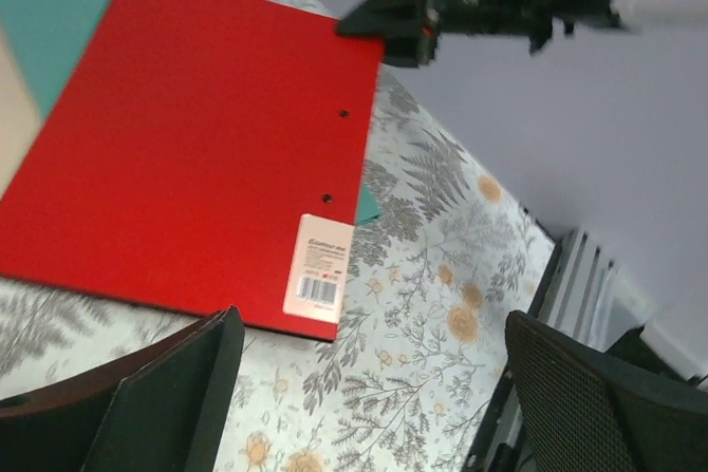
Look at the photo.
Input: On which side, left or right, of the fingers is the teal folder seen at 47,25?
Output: Left
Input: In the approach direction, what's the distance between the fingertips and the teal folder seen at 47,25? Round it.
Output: ~0.29 m
